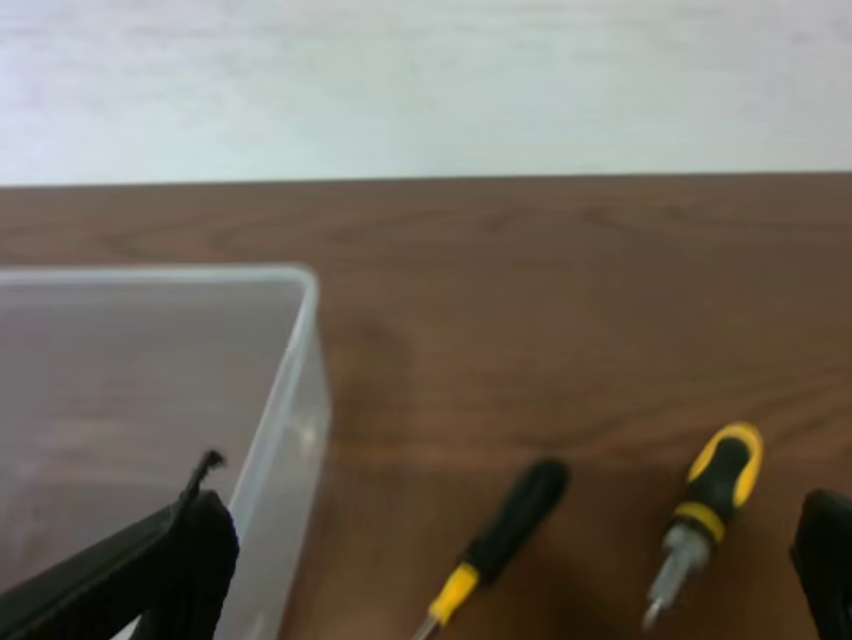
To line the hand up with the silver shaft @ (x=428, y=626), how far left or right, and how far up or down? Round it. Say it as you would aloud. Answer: Four centimetres left, sixteen centimetres down.
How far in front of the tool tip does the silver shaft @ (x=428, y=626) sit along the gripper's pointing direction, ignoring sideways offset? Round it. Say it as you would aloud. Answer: Eleven centimetres.
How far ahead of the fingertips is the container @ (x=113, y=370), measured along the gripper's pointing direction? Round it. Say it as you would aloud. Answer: Twenty-two centimetres.
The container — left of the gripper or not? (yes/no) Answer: Yes.
